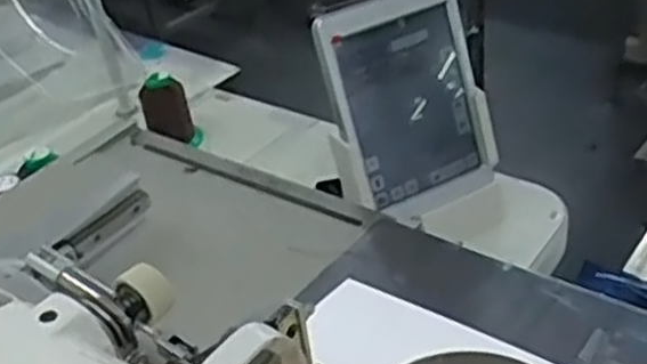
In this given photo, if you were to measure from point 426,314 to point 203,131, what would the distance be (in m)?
0.600

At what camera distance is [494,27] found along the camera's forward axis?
7.918 ft

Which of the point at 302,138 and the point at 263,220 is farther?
the point at 302,138

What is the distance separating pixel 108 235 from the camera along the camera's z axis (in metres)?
0.669

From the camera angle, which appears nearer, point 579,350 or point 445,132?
point 579,350

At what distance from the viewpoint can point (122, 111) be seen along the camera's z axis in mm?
1171

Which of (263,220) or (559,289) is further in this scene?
(263,220)

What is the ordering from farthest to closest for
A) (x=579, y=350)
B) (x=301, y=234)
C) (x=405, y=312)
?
(x=301, y=234), (x=405, y=312), (x=579, y=350)

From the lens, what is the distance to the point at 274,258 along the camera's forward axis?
27.43 inches

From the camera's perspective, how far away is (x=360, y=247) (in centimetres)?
66.7

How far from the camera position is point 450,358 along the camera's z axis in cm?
56.7

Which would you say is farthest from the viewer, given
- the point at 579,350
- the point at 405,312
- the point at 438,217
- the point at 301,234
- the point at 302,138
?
the point at 302,138

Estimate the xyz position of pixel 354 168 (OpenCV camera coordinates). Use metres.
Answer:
(0.030, -0.013, 0.821)

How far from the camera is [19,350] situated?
0.818 ft

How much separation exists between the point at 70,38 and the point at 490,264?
676mm

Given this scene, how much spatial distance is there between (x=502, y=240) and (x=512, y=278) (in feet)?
0.800

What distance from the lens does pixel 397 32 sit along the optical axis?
80.4cm

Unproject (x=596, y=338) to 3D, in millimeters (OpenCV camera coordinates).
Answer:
(183, 105, 563)

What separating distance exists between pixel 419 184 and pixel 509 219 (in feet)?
0.331

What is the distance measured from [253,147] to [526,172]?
1.357 meters

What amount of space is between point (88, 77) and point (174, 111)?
0.494ft

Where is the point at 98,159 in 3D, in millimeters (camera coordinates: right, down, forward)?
(-217, -22, 845)

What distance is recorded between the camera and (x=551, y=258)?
870mm
